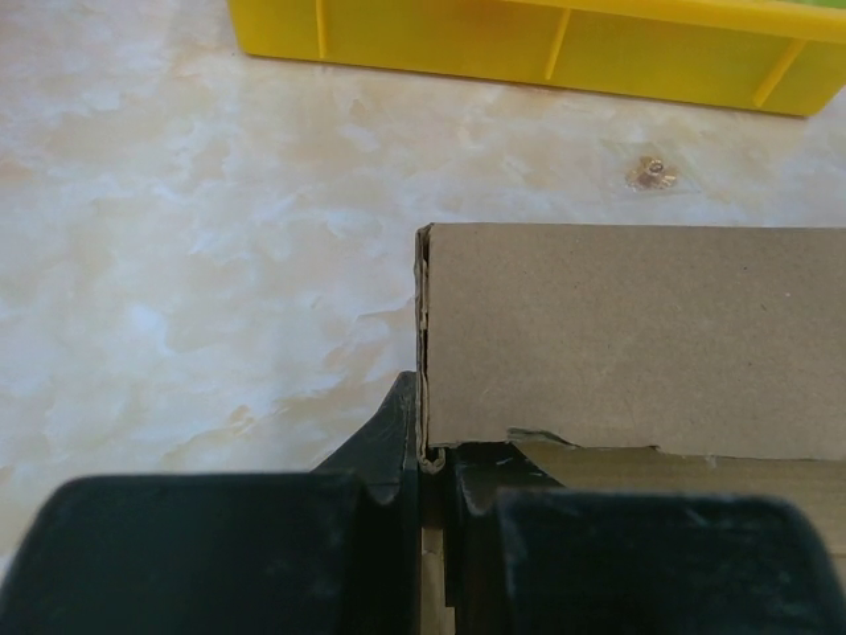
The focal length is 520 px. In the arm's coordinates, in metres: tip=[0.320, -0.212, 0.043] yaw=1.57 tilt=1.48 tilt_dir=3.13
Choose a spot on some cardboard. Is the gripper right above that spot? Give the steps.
Cardboard: pixel (680, 340)
Going straight down, the gripper lands at: (432, 384)
Offset right in the picture ~ 0.039 m
Offset up in the picture ~ -0.017 m, after correcting for the viewing angle (in raw pixels, the point is above the landing spot)
Picture right, in the arm's axes = (cos(yaw), sin(yaw)) = (cos(1.57), sin(1.57)) = (0.001, 1.000)
Picture up, in the arm's axes = (-sin(yaw), cos(yaw)) = (-1.000, 0.001)
Move = offset right * picture right + offset up * picture up = 0.039 * (0.001, 1.000) + (-0.017) * (-1.000, 0.001) = (0.017, 0.039) m
New position = tip + move = (0.320, -0.212) + (0.017, 0.039) = (0.337, -0.173) m
Length of the move = sqrt(0.017**2 + 0.039**2) = 0.043 m
Lined up (within 0.02 m)? 0.043 >= 0.02, so no
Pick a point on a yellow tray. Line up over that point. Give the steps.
Yellow tray: pixel (768, 56)
Going straight down, the gripper lands at: (432, 384)
Offset right in the picture ~ 0.177 m
Offset up in the picture ~ 0.201 m
Picture right, in the arm's axes = (cos(yaw), sin(yaw)) = (cos(1.57), sin(1.57)) = (0.001, 1.000)
Picture up, in the arm's axes = (-sin(yaw), cos(yaw)) = (-1.000, 0.001)
Move = offset right * picture right + offset up * picture up = 0.177 * (0.001, 1.000) + 0.201 * (-1.000, 0.001) = (-0.201, 0.177) m
New position = tip + move = (0.320, -0.212) + (-0.201, 0.177) = (0.119, -0.035) m
Length of the move = sqrt((-0.201)**2 + 0.177**2) = 0.268 m
Lined up already (within 0.02 m)? 0.268 >= 0.02, so no
